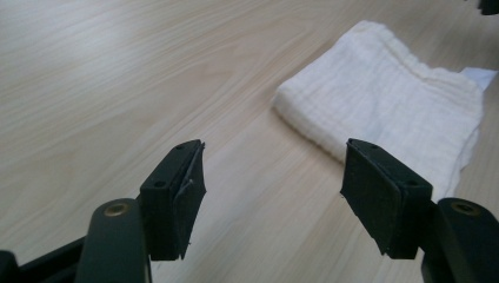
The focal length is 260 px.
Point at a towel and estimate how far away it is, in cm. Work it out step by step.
Location: (367, 96)
Opposite edges: (312, 63), (469, 159)
Size in pixels = √((469 − 312)² + (159 − 63)²) = 184 px
Actual size ≈ 15.8 cm
Depth = focal length × actual size / size in pixels = 260 × 15.8 / 184 = 22.3 cm
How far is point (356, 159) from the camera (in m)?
0.092
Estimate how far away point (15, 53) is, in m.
0.198
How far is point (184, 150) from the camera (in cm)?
9.0
